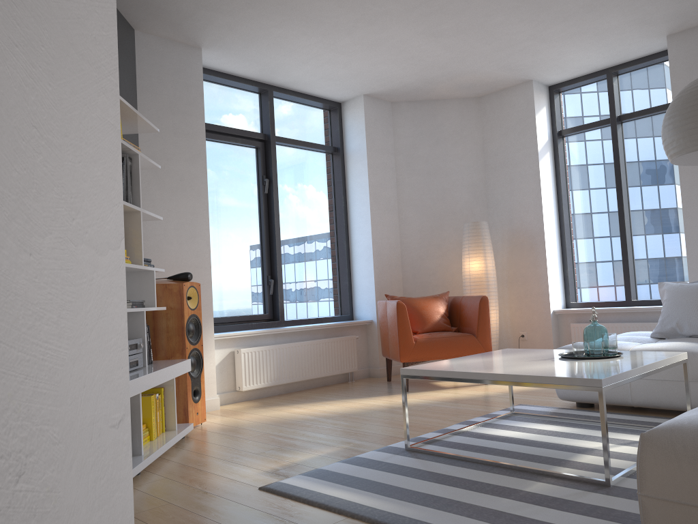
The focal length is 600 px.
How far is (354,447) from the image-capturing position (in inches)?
133

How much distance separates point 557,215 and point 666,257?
1.14m

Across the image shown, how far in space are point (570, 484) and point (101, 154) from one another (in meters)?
2.59

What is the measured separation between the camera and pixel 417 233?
668 cm

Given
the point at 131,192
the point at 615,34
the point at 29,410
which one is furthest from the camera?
the point at 615,34

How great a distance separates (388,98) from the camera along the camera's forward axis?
664 cm

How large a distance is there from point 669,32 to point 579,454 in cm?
413

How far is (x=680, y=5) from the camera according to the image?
4785 mm

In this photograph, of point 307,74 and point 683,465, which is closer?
point 683,465

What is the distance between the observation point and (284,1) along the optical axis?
4.36 metres

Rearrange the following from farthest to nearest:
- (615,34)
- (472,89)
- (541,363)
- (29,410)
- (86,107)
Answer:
(472,89) → (615,34) → (541,363) → (86,107) → (29,410)

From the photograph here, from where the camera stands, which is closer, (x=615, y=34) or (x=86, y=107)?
(x=86, y=107)

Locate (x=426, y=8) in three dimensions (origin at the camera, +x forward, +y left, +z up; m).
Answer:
(4.60, -0.59, 1.93)

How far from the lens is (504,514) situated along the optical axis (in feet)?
7.26

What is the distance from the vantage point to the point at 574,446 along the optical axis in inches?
122

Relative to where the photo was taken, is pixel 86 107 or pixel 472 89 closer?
pixel 86 107

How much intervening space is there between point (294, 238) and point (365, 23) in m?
2.29

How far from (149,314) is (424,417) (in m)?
2.01

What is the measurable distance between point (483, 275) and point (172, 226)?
3093mm

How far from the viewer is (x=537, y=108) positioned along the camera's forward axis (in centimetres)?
632

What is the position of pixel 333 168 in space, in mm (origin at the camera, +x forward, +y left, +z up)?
(6699, 170, 1039)

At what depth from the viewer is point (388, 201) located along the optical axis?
6598 mm

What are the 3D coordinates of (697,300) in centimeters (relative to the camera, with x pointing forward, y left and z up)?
(414, -239, -26)
